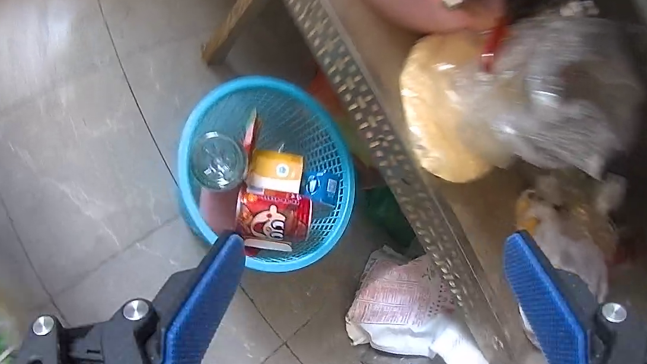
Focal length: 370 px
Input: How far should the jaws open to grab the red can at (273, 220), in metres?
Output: 0.103 m
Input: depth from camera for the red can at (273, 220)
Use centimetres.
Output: 47.6 cm
